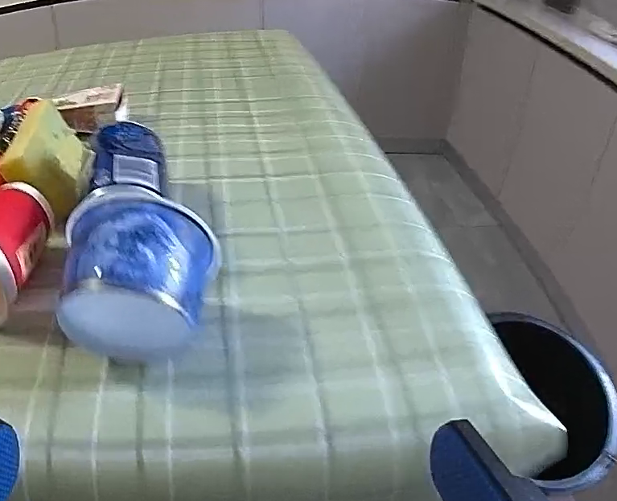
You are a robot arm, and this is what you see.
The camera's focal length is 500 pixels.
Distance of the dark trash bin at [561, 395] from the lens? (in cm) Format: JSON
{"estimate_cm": 56.7}
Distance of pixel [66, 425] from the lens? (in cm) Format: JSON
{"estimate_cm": 20.9}
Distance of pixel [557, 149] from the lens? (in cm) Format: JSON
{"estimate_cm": 140.3}
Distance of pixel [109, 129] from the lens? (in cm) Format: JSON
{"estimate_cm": 30.6}
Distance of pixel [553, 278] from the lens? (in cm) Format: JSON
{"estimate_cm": 148.9}
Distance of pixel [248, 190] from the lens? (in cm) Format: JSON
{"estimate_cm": 35.6}
